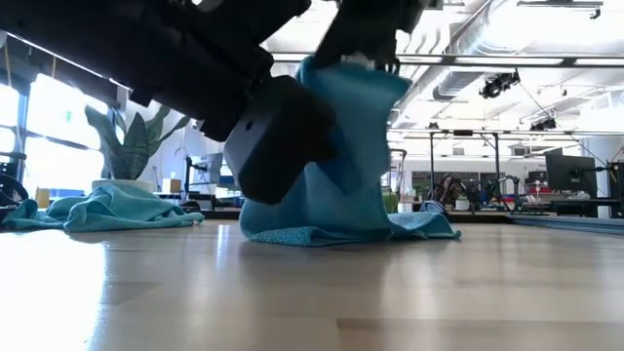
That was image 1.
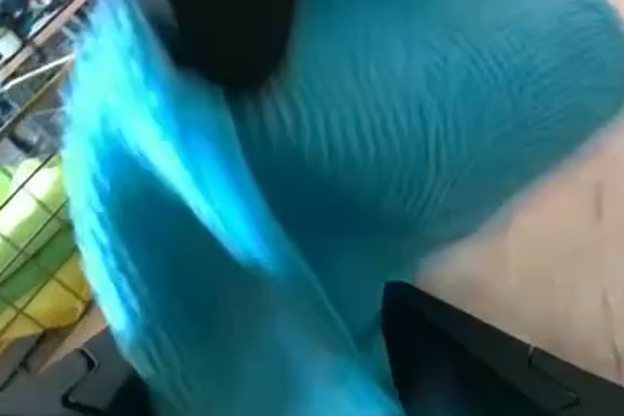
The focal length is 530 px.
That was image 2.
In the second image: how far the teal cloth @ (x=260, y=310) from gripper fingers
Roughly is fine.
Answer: 35 mm
